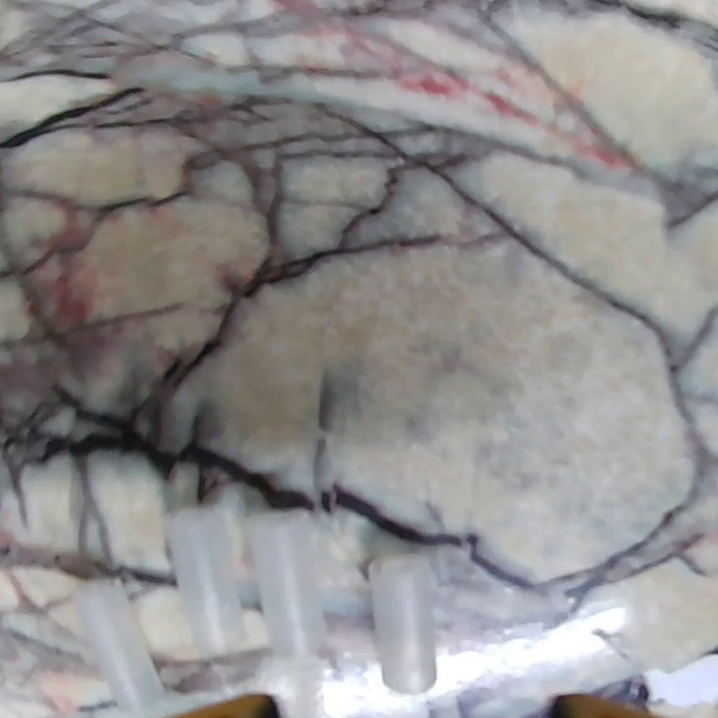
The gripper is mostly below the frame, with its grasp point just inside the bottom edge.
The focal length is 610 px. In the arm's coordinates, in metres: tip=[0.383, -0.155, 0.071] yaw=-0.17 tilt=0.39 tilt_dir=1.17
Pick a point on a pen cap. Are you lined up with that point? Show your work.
Pen cap: pixel (281, 541)
Spot straight below the gripper: (361, 575)
Gap right in the image ≈ -0.021 m
Gap up in the image ≈ 0.009 m
Image right, in the arm's axes = (cos(yaw), sin(yaw)) = (cos(-0.17), sin(-0.17)) = (0.986, -0.169)
Image up, in the arm's axes = (-sin(yaw), cos(yaw)) = (0.169, 0.986)
Move = gap right · image right + gap up · image up = -0.021 · (0.986, -0.169) + 0.009 · (0.169, 0.986) = (-0.019, 0.012) m
Target = tip + move = (0.383, -0.155) + (-0.019, 0.012) = (0.364, -0.143) m
Length of the move = √((-0.019)² + 0.012²) = 0.022 m
Lined up (within 0.02 m)? 0.022 ≥ 0.02, so no
